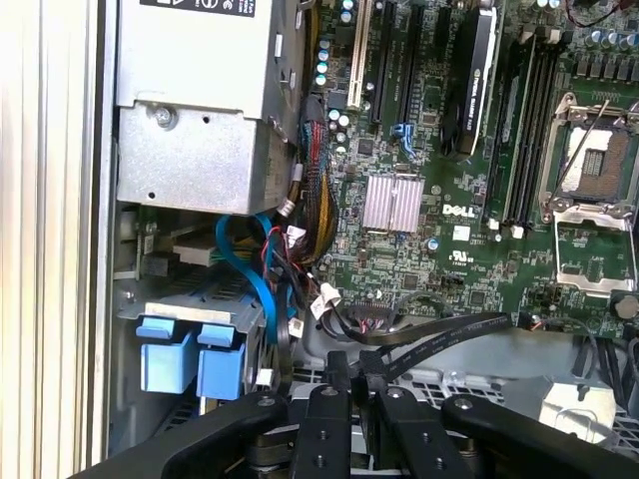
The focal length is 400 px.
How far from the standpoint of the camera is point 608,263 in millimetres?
322

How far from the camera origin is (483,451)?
0.343 ft

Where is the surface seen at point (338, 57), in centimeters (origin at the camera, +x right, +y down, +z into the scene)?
(1.4, -14.3, 30.0)

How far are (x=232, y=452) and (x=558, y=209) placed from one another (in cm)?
30.9

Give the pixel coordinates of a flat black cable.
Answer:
(439, 340)

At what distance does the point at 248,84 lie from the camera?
0.171m

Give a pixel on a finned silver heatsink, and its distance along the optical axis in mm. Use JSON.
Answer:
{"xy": [391, 203], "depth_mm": 312}

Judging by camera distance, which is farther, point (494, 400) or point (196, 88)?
point (494, 400)

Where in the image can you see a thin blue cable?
[255,284]

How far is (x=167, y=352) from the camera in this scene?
0.658 feet

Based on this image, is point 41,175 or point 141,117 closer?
point 141,117

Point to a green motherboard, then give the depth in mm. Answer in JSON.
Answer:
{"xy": [419, 259], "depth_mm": 326}

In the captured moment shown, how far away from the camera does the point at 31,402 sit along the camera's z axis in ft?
1.237

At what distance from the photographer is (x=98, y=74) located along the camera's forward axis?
17.0 cm

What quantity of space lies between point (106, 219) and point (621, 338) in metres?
0.395

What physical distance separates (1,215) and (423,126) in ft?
1.241

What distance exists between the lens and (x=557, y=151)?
30.8 centimetres

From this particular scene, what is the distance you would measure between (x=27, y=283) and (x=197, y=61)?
0.312 metres

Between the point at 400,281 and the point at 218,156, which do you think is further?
the point at 400,281

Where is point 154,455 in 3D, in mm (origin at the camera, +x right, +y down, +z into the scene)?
(-37, 47, 87)

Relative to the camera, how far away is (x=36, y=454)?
0.385 meters
